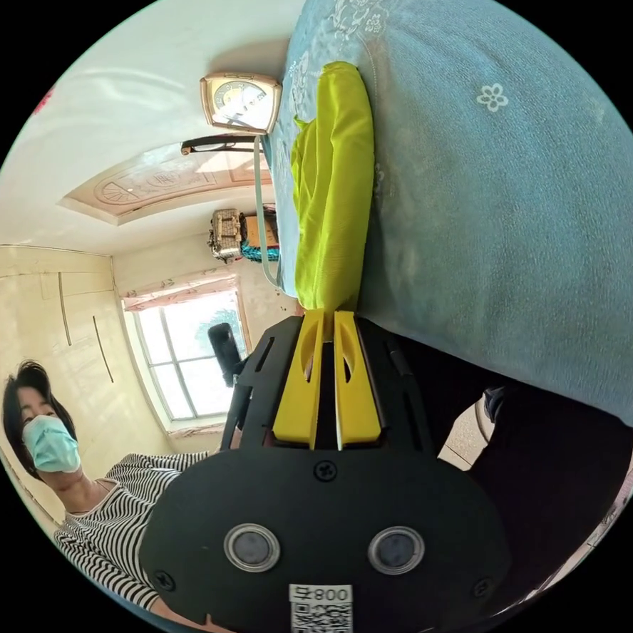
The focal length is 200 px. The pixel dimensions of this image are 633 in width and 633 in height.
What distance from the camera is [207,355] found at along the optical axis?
3893mm

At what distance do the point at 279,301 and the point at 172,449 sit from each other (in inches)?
180.46

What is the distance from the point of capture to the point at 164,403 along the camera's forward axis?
149.85 inches

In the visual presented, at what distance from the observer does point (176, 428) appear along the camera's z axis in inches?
145.18

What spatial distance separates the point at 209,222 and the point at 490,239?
3.521 metres

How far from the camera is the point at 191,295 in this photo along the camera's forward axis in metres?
3.249

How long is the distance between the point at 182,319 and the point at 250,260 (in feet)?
6.210

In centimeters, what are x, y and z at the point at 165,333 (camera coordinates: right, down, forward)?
(-324.0, 36.7, 357.2)

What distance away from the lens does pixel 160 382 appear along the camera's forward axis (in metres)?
3.721

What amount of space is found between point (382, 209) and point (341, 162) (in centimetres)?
7.5

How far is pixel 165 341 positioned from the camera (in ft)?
11.846

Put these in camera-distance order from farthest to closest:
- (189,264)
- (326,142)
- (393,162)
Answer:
(189,264) > (326,142) > (393,162)

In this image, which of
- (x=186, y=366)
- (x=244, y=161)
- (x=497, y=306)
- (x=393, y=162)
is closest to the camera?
(x=497, y=306)

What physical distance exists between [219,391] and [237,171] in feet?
13.990

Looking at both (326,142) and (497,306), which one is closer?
(497,306)

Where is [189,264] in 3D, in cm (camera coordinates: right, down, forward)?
(-230.8, -93.8, 314.3)

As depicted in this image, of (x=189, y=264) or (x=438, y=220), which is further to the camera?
(x=189, y=264)

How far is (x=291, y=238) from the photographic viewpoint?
794mm

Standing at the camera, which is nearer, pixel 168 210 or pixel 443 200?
pixel 443 200

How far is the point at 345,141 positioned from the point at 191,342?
177.88 inches

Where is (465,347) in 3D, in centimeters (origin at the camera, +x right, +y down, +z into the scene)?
(12.2, 2.6, 13.5)

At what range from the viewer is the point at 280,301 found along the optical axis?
383.0cm

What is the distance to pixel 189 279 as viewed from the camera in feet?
10.310
